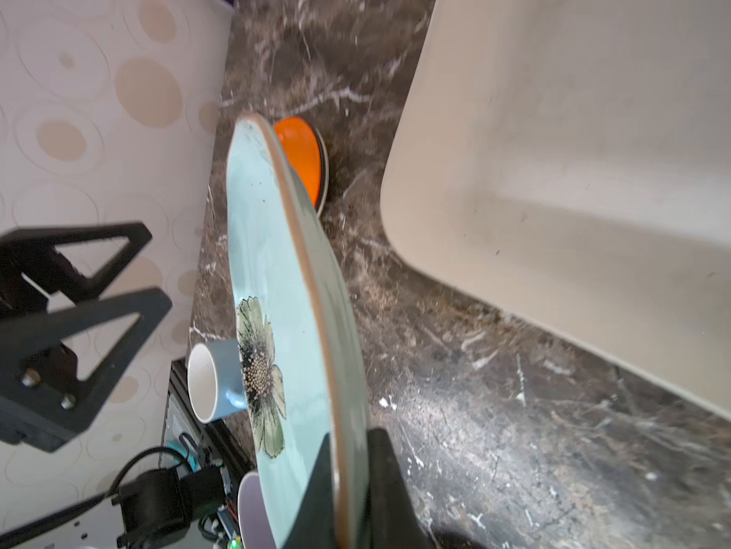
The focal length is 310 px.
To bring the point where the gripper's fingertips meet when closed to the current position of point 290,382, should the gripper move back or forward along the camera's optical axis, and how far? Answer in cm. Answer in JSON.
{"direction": "forward", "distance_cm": 5.6}

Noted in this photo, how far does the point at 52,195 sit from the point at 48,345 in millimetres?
525

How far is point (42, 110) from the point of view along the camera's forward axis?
0.45 m

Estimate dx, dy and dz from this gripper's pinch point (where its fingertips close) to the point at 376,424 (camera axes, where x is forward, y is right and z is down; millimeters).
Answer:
(217, 15, 91)

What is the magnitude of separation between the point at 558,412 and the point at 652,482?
5.2 cm

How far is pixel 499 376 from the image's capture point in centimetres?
23.8

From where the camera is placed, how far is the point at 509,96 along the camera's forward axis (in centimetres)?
23.6

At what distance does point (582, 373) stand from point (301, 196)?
0.21 metres

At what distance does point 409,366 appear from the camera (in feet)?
0.95

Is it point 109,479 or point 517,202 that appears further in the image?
point 109,479

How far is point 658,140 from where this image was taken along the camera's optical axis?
18.3cm

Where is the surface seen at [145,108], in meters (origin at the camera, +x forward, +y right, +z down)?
(0.543, -0.399, -0.282)

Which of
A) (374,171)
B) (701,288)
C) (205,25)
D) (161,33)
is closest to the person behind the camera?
(701,288)

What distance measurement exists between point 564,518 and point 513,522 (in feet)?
0.12

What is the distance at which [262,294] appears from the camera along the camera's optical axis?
16.5 centimetres

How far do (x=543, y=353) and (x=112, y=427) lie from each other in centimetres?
84.1

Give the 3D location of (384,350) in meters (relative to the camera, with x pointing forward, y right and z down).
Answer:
(0.308, 0.019, 0.070)

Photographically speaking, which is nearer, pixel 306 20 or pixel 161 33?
pixel 306 20

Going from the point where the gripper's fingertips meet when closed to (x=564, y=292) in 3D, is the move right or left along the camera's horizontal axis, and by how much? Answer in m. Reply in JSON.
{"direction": "right", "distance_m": 0.138}

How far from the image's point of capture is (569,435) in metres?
0.21

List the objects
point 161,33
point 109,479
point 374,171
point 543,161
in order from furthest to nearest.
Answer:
1. point 109,479
2. point 161,33
3. point 374,171
4. point 543,161

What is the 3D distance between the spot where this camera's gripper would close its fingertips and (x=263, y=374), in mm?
95

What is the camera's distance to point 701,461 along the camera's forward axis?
17.1cm

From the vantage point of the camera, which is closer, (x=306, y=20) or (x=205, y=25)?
(x=306, y=20)

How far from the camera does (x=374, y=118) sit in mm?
323

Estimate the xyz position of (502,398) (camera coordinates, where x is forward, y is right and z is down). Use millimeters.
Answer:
(236, 103, 87)

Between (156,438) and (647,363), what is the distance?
92.0 centimetres
